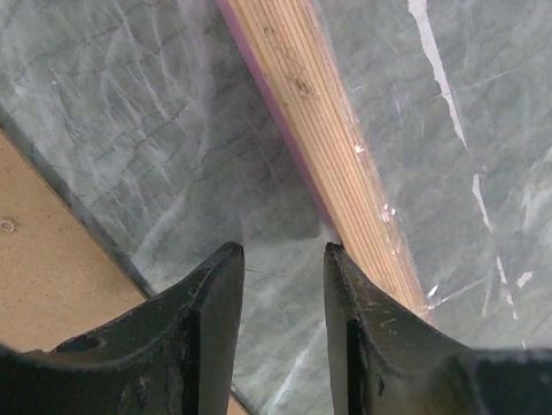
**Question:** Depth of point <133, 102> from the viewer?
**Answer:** 12.4 cm.

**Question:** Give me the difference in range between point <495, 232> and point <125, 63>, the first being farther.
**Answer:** 6.4 cm.

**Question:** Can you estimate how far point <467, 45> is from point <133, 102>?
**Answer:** 9.8 cm.

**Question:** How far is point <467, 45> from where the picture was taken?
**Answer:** 14.4 cm.

